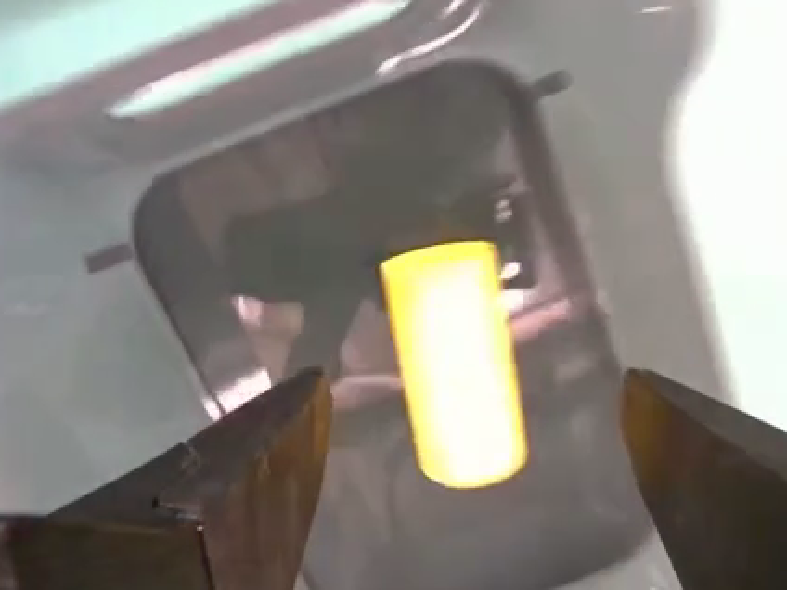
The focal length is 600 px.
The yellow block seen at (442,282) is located 1.6 in from the end effector's fingertips.
